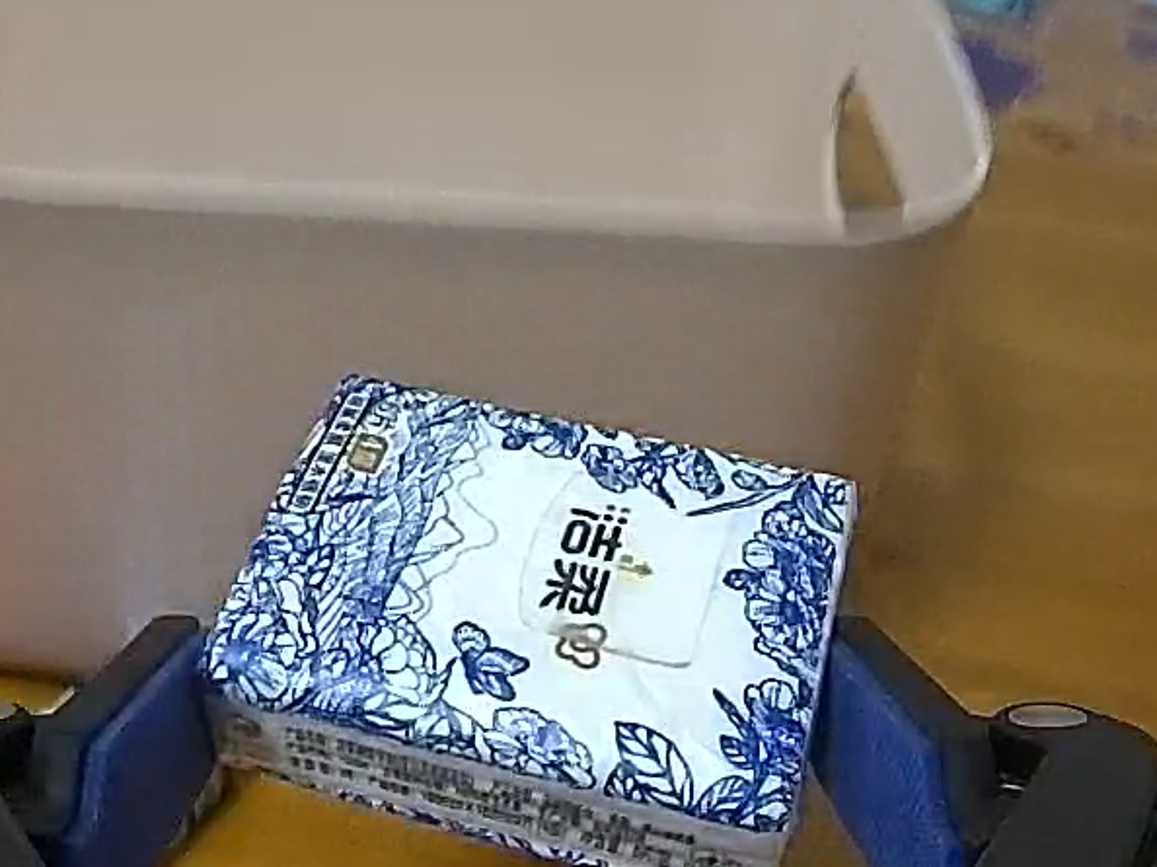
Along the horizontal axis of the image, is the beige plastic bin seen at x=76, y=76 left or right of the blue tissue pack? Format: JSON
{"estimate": "left"}

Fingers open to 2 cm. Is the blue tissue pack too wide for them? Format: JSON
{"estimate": true}

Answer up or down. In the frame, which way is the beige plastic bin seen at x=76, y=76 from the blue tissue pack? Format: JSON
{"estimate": "up"}

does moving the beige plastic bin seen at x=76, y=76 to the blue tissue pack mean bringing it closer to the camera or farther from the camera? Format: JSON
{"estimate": "closer"}

